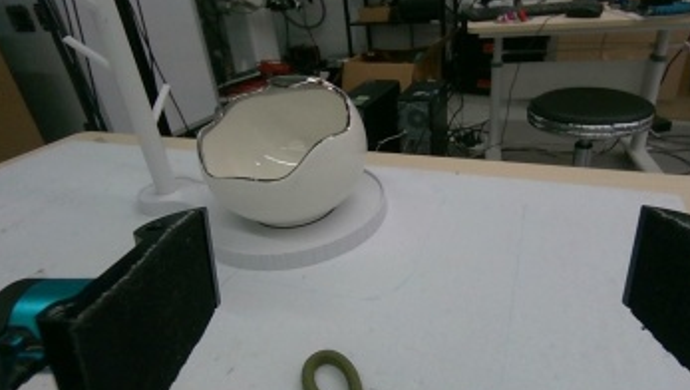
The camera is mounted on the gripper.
1. How far is pixel (398, 361) from me, looking through this camera? Give it in cm.
24.3
2. what is distance of pixel (516, 285) to the camera
Give it in cm.
28.5
3. Out of pixel (38, 259) and pixel (122, 190), which is closer in?
pixel (38, 259)
